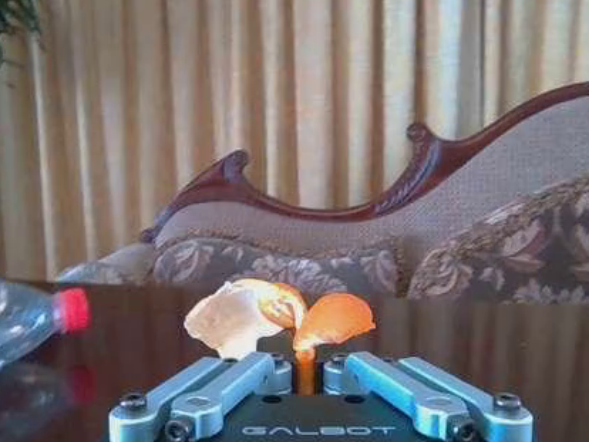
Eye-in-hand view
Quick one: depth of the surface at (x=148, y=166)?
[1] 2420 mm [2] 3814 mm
1
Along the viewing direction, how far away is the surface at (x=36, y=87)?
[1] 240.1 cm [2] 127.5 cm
1
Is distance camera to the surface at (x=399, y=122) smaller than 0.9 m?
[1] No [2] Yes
1
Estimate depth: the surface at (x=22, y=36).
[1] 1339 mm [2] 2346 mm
2
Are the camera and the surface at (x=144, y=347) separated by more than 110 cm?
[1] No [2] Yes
1
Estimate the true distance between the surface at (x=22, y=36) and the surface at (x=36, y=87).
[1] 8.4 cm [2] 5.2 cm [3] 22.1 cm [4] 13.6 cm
3
